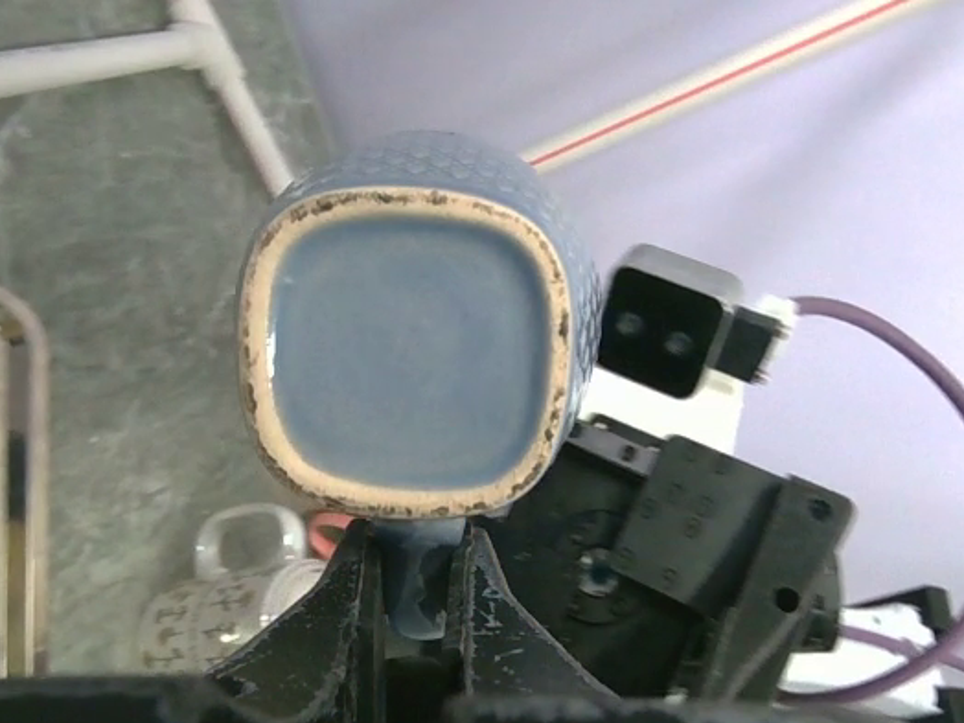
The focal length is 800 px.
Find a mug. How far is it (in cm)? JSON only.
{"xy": [206, 617], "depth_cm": 46.7}
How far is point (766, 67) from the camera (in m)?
0.510
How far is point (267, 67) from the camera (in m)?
0.737
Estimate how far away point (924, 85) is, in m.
0.618
